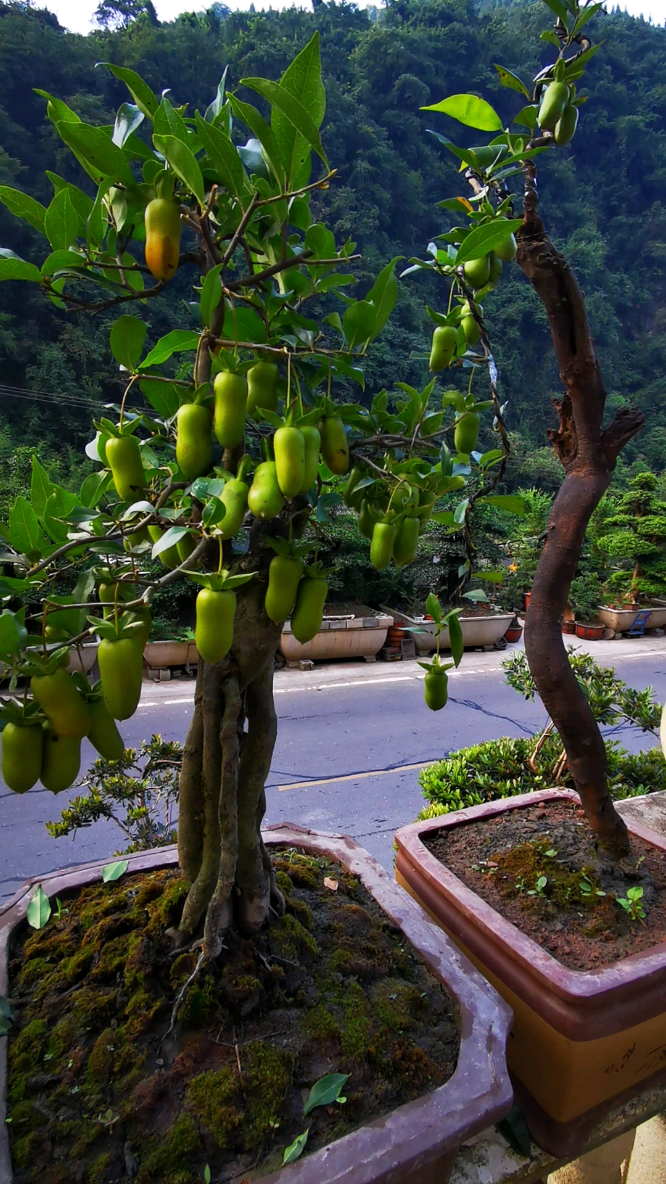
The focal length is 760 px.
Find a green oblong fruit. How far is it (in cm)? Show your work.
Location: (163, 237)
Edges: (163, 198), (163, 282)
Size in the image = 282 - 198 = 84 px
Physical size ≈ 4.0 cm
Depth = focal length * physical size / size in the image = 760 * 4.0 / 84 = 36.2 cm
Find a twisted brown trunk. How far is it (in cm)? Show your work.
Location: (569, 515)
Edges: (531, 164), (612, 851)
Size in the image = sqrt((612 - 531)^2 + (851 - 164)^2) = 692 px
Physical size ≈ 59.3 cm
Depth = focal length * physical size / size in the image = 760 * 59.3 / 692 = 65.1 cm
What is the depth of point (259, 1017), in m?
0.49
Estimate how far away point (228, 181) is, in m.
0.37
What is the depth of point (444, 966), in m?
0.54
